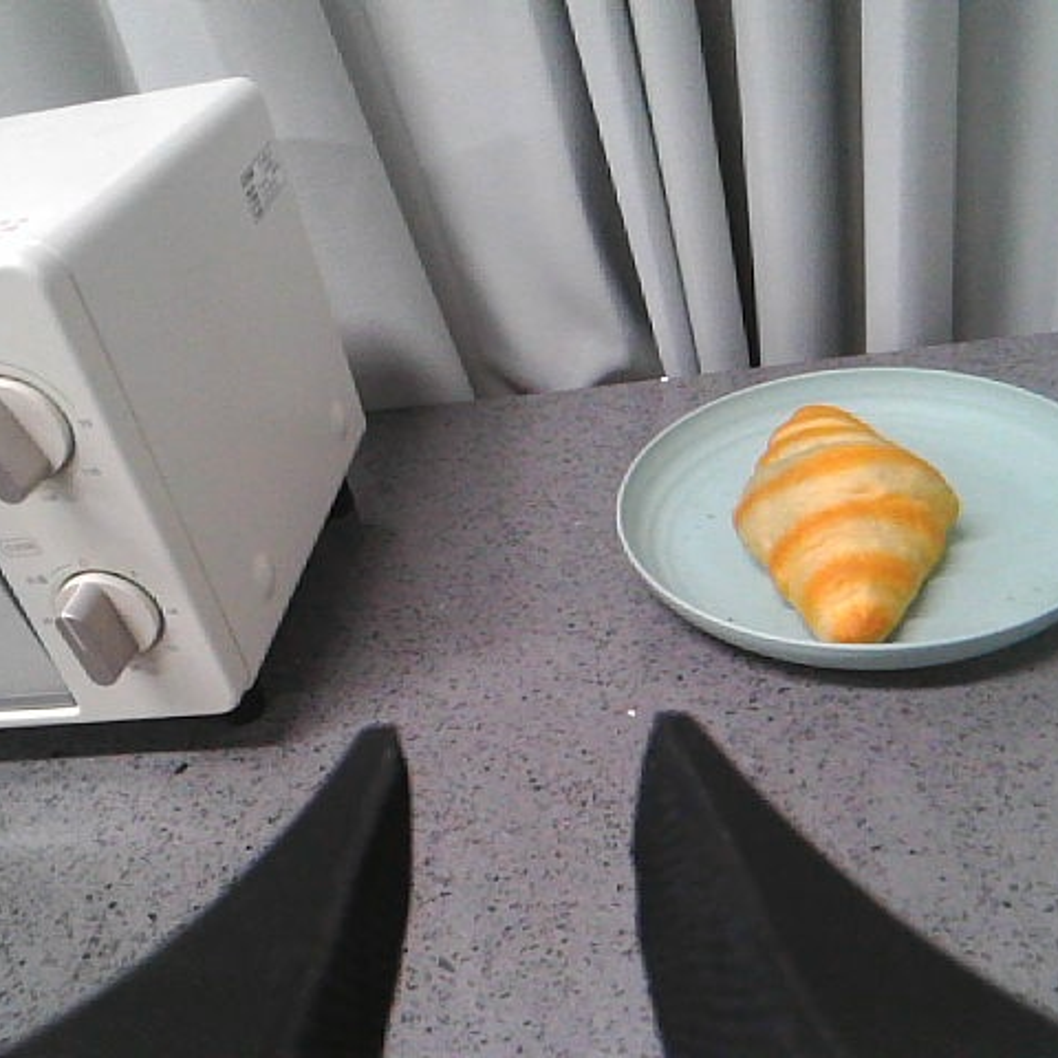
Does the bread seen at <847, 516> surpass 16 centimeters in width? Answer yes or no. no
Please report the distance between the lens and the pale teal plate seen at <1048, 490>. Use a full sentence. The camera sees the pale teal plate seen at <1048, 490> at a depth of 45.0 centimeters.
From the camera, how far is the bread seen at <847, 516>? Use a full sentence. The range from the camera to the bread seen at <847, 516> is 40.5 centimeters.
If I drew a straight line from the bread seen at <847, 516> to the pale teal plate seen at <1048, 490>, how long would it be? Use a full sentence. Measured in 3D, the distance from the bread seen at <847, 516> to the pale teal plate seen at <1048, 490> is 10.6 centimeters.
